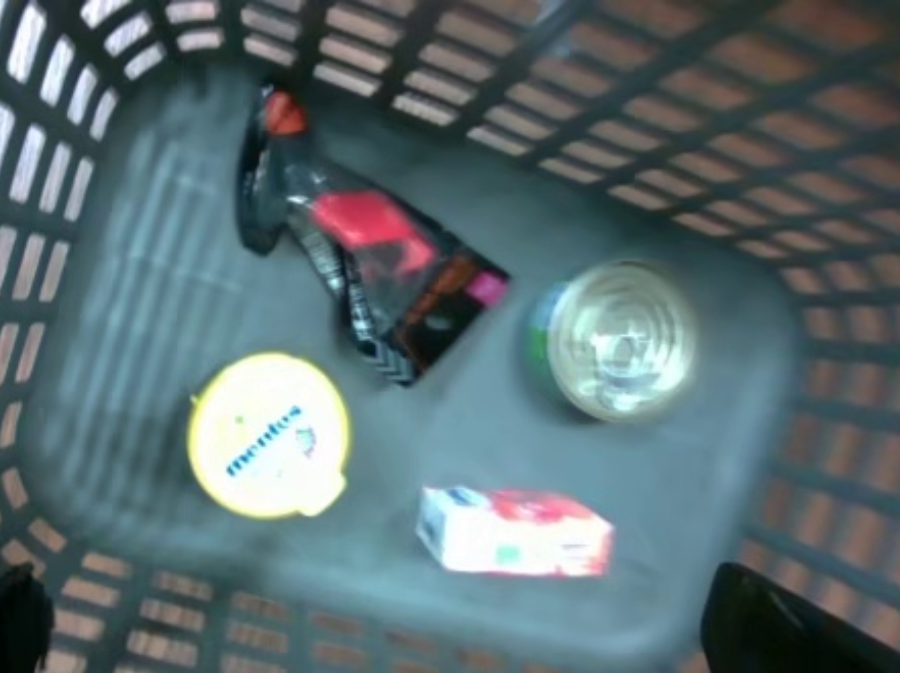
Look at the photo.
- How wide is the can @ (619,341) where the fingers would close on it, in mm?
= 77
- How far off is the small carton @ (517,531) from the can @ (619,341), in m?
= 0.100
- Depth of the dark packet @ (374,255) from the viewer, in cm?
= 28.9
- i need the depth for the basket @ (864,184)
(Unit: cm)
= 23.7
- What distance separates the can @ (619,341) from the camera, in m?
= 0.306
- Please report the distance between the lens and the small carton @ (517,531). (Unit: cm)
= 28.4
